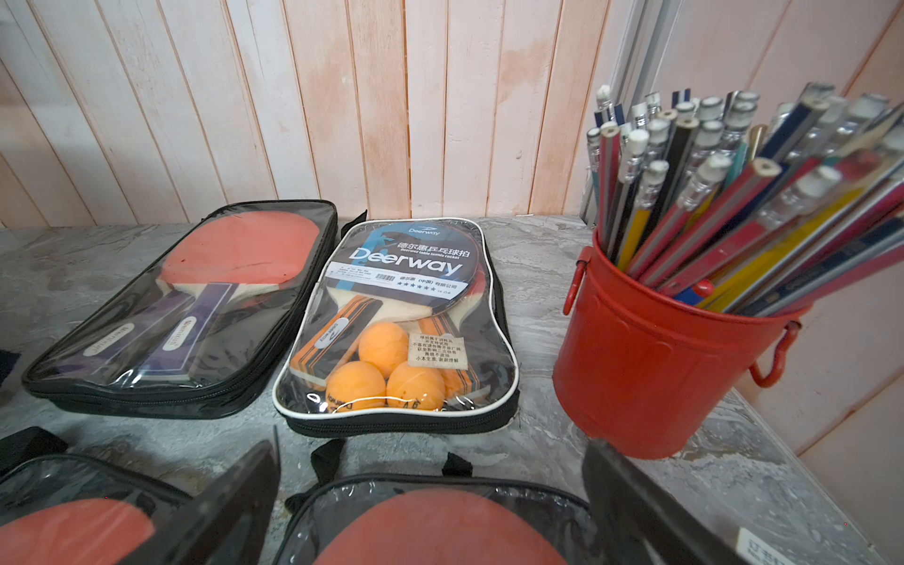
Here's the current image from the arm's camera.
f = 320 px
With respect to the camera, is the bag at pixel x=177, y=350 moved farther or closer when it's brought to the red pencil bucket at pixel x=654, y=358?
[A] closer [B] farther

[A] closer

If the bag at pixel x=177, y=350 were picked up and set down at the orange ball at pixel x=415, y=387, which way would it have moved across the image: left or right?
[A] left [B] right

[B] right

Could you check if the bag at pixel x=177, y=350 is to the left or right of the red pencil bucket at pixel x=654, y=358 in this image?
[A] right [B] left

[B] left

